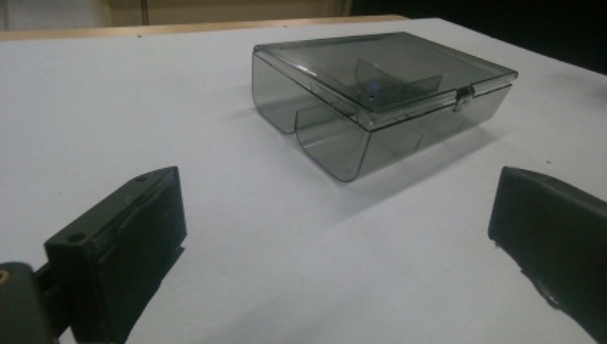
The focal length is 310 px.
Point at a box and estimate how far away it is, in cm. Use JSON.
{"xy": [371, 95], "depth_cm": 19.0}
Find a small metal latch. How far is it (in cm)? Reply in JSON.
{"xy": [464, 96], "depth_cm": 22.4}
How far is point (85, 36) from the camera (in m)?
0.390
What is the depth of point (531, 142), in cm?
28.1
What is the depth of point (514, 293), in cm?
15.3
